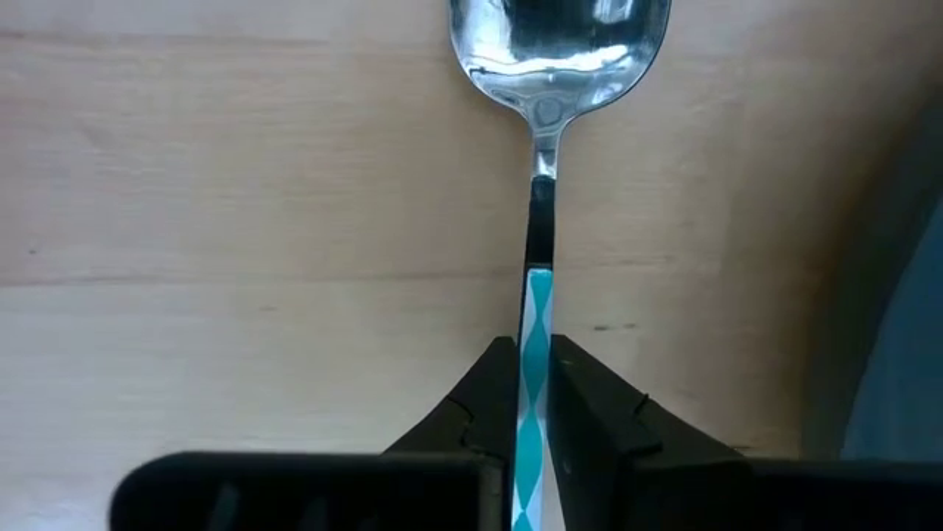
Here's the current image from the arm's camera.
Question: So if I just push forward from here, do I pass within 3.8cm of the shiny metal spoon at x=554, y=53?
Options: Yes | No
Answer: No

